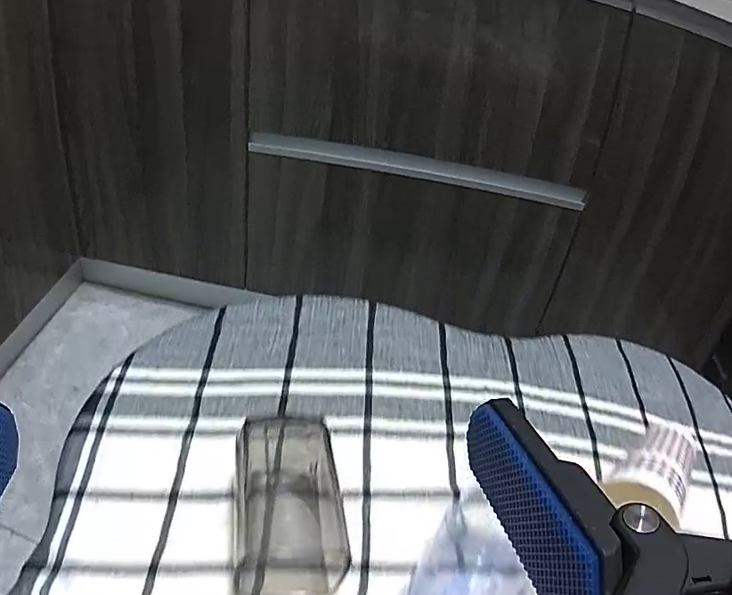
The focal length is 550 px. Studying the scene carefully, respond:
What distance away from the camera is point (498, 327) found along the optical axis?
3.538 ft

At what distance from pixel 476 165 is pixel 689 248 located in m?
0.462

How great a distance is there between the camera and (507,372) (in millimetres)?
455

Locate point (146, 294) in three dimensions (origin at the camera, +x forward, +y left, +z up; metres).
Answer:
(1.181, 0.499, 0.003)

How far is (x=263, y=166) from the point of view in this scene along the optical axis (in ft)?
3.035

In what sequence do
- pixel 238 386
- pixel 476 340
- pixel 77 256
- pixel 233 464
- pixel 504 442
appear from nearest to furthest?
pixel 504 442, pixel 233 464, pixel 238 386, pixel 476 340, pixel 77 256

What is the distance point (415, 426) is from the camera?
1.309 feet

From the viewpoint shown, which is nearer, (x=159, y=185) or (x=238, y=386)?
(x=238, y=386)

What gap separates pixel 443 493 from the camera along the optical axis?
35.6 centimetres

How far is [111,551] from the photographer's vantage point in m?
0.278

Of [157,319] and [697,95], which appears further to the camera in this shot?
[157,319]

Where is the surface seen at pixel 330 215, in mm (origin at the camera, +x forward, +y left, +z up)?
(969, 62, 146)

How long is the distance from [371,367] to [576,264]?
67.1 cm

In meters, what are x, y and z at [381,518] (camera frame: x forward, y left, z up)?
(0.335, -0.015, -0.142)

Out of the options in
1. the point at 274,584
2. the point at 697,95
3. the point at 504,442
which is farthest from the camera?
the point at 697,95

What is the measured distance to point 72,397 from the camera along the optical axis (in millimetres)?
926

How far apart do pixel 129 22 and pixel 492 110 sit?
0.623 metres

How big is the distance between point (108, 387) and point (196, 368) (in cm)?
7.0

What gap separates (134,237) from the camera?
1057mm

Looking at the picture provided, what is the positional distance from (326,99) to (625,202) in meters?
0.552

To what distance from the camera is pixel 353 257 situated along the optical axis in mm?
1020

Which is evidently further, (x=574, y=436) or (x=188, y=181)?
(x=188, y=181)

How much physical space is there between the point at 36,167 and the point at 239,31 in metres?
0.466
